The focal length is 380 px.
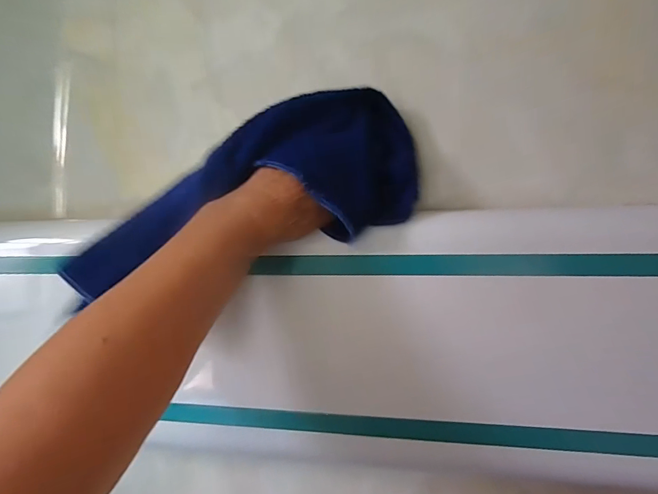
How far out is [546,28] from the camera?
299 mm

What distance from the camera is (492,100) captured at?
298 mm

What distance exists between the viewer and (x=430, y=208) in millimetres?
312

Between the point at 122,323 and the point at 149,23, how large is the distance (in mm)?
329

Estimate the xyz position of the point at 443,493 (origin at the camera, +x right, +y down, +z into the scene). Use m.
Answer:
(0.090, 0.195, 0.299)

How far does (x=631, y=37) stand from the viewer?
0.284m

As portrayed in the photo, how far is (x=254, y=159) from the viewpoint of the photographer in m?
0.271

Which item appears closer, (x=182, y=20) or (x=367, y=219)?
(x=367, y=219)

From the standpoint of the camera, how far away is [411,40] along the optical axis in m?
0.317

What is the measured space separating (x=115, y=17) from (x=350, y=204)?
32.5 centimetres

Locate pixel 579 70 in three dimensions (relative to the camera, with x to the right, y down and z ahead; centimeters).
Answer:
(19.3, -13.6, 29.2)

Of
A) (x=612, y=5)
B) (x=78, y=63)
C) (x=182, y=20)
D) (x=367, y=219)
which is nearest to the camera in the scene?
(x=367, y=219)

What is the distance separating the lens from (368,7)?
327 mm

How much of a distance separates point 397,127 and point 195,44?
0.701ft

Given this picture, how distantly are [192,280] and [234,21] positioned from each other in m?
0.273

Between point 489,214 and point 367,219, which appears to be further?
point 489,214

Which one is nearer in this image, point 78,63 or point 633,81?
point 633,81

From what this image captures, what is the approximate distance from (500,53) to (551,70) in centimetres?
4.1

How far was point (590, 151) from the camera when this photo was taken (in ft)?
0.975

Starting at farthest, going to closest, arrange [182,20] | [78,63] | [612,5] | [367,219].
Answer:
[78,63], [182,20], [612,5], [367,219]

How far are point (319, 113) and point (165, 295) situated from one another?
0.171 metres

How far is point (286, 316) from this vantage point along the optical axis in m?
0.287

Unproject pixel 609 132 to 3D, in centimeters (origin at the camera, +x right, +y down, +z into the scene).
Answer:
(21.8, -8.9, 29.4)
